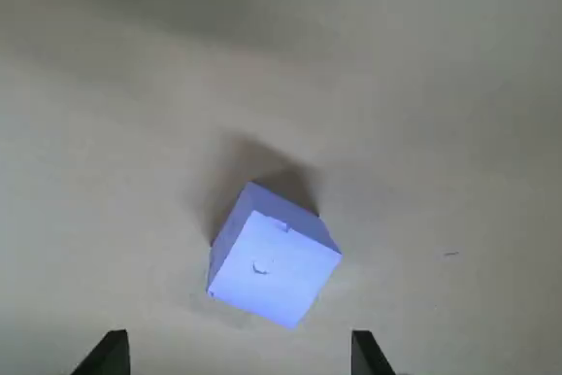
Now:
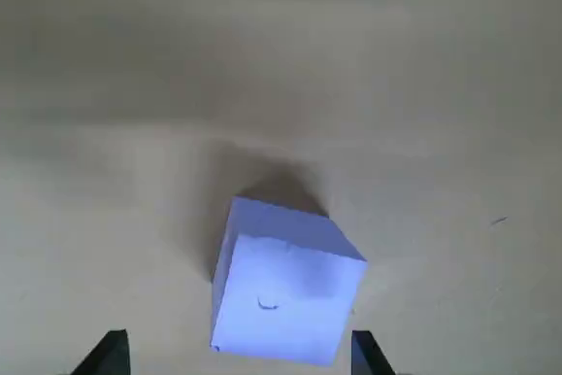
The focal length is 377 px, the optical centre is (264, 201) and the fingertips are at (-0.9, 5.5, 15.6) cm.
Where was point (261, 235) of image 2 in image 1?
[267, 215]
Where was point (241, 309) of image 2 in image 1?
[239, 269]
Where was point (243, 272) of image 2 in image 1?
[248, 239]
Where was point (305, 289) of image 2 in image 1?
[291, 264]
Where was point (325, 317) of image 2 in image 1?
[300, 289]
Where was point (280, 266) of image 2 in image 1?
[276, 242]
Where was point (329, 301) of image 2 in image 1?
[307, 278]
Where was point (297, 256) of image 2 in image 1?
[291, 238]
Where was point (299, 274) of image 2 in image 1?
[290, 251]
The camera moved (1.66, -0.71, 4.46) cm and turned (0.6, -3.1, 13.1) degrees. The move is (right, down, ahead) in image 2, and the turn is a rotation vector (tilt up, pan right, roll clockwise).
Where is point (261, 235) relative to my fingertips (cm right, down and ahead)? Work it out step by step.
Match in image 1: (267, 215)
Lens distortion: small
With the camera's turn undone = (267, 215) rotated by (-0.6, 3.1, -13.1) degrees = (291, 216)
Shift in x = 291 - 261 = 30 px
Pixels from centre = 291 - 264 = 27 px
Depth = (focal length * move right - pixels from centre * move ahead) / shift = (377 * 1.66 - 27 * 4.46) / 30 = (625.82 - 120.42) / 30 = 505.4 / 30 = 16.8 cm
Right of the camera = (x - centre x) * depth / focal length = (261 - 264) * 16.8 / 377 = -0.1 cm
Down from the camera = (y - centre y) * depth / focal length = (235 - 201) * 16.8 / 377 = 1.5 cm
Offset = (right, down, depth) - fingertips = (-0.1, 1.5, 16.8) - (-0.9, 5.5, 15.6) = (0.8, -4.0, 1.2) cm
Between the fingers? no
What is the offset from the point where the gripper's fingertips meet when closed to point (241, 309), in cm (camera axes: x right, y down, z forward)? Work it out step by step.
Match in image 1: (239, 269)
Lens distortion: small
With the camera's turn undone = (239, 269) rotated by (-0.6, 3.1, -13.1) degrees = (276, 275)
Shift in x = 276 - 241 = 35 px
Pixels from centre = 276 - 264 = 12 px
Depth = (focal length * move right - pixels from centre * move ahead) / shift = (377 * 1.66 - 12 * 4.46) / 35 = (625.82 - 53.52) / 35 = 572.3 / 35 = 16.4 cm
Right of the camera = (x - centre x) * depth / focal length = (241 - 264) * 16.4 / 377 = -1.0 cm
Down from the camera = (y - centre y) * depth / focal length = (309 - 201) * 16.4 / 377 = 4.7 cm
Offset = (right, down, depth) - fingertips = (-1.0, 4.7, 16.4) - (-0.9, 5.5, 15.6) = (-0.1, -0.8, 0.8) cm
Between the fingers? maybe
